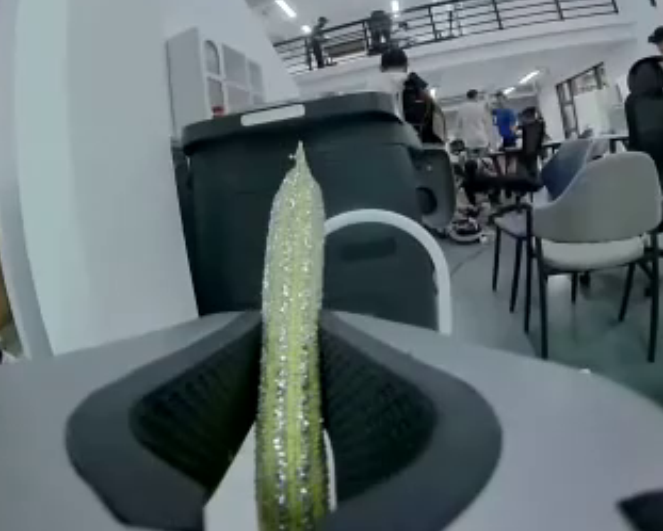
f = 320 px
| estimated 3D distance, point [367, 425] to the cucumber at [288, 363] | 30 mm. |
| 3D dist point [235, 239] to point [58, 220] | 364 mm. |
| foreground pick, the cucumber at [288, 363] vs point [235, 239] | The cucumber at [288, 363]. |
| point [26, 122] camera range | 385 mm. |
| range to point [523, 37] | 4132 mm. |
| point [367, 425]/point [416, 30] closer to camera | Point [367, 425]. |
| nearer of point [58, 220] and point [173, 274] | Point [58, 220]. |
